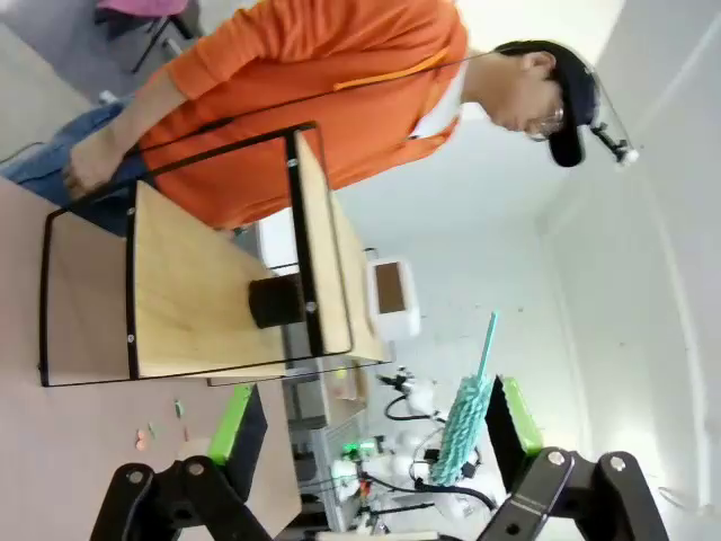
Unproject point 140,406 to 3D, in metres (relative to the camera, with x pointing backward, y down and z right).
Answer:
(-0.518, 0.190, -0.323)

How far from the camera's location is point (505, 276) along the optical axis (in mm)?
3691

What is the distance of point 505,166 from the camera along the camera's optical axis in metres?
2.91

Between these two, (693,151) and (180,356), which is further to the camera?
(693,151)

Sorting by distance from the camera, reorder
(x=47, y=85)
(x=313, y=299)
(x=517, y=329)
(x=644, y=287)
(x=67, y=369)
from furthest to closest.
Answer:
(x=517, y=329) → (x=644, y=287) → (x=47, y=85) → (x=67, y=369) → (x=313, y=299)

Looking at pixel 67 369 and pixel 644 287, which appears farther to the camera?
pixel 644 287

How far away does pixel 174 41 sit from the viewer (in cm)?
229.3

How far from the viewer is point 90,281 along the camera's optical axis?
47.3cm

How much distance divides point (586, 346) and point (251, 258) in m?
3.29

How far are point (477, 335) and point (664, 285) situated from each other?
1.92 m

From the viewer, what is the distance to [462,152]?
2767 mm

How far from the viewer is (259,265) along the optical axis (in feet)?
2.30

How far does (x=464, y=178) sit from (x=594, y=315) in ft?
4.96

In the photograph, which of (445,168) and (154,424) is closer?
(154,424)

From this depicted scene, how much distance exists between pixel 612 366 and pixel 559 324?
87.8 centimetres

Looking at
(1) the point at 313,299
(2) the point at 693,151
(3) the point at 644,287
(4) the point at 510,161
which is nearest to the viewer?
(1) the point at 313,299

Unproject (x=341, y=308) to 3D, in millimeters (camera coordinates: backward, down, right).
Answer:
(-341, 26, -16)

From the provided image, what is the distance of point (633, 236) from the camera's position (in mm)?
2158

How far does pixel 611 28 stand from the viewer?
1.77 metres

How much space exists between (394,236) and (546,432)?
2.36 meters

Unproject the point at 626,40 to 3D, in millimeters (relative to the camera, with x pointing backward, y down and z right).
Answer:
(-1666, -1327, 1494)

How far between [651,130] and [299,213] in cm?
228.5

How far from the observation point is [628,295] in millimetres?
2338
